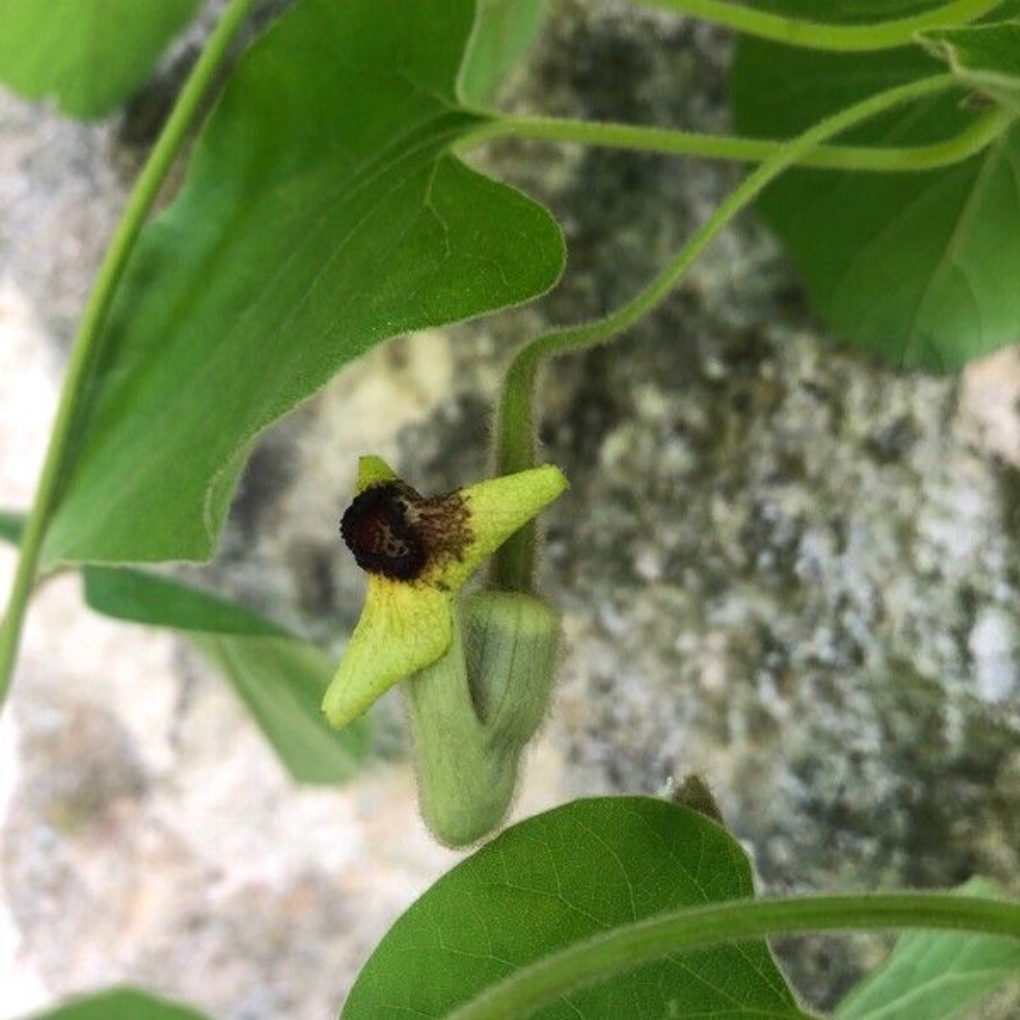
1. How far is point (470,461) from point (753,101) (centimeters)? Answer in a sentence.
Measured in 3D, the distance from point (470,461) to point (753,101) is 6.8 centimeters.
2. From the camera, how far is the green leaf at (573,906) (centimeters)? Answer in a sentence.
The depth of the green leaf at (573,906) is 20.5 centimeters.
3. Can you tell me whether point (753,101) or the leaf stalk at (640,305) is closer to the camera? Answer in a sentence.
Between point (753,101) and the leaf stalk at (640,305), the one that comes first in depth is the leaf stalk at (640,305).
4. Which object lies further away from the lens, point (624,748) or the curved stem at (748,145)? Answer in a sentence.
Between point (624,748) and the curved stem at (748,145), the greater distance from the camera belongs to point (624,748).
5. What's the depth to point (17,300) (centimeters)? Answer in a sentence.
Along the camera's viewing axis, point (17,300) is 33.9 centimeters out.
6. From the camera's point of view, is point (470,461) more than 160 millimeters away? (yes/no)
Yes.
